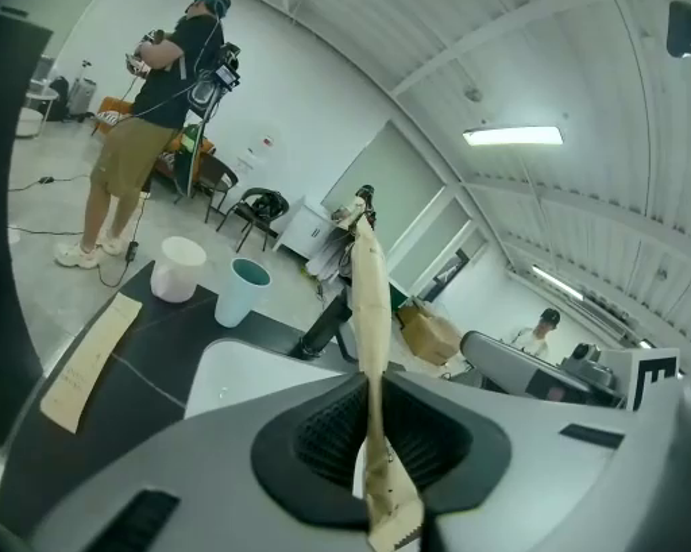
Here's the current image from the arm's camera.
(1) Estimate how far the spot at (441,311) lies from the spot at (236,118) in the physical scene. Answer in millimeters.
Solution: approx 5057 mm
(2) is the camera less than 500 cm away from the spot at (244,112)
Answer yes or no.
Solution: yes
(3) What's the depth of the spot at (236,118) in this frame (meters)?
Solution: Approximately 2.06 m.
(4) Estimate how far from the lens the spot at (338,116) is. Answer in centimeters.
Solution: Around 234 cm.
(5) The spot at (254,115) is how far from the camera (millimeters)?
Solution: I'd estimate 2101 mm.
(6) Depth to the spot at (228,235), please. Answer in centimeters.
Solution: 213 cm from the camera.
